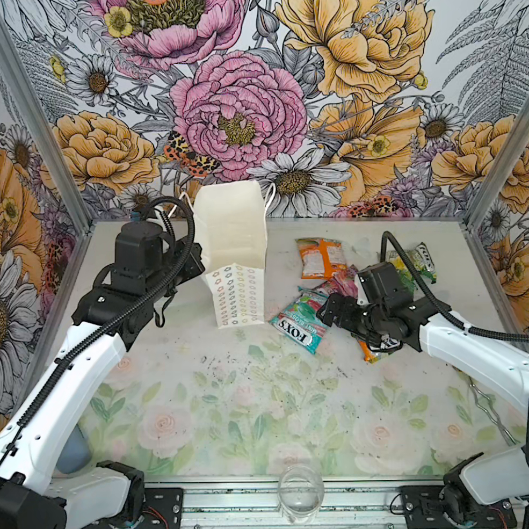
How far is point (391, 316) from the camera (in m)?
0.68
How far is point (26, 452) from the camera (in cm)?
40.7
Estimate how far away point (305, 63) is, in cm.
92.0
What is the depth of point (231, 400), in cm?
89.2
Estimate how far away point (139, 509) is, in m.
0.69
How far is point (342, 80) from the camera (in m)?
0.95
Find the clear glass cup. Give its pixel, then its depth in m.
(301, 485), 0.786 m
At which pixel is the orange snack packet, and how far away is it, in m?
(320, 257), 1.108 m
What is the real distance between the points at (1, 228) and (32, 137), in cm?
26.2
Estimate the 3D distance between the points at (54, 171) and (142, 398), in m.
0.64
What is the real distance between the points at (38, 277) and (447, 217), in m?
1.19
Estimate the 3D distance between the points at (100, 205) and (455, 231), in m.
1.08
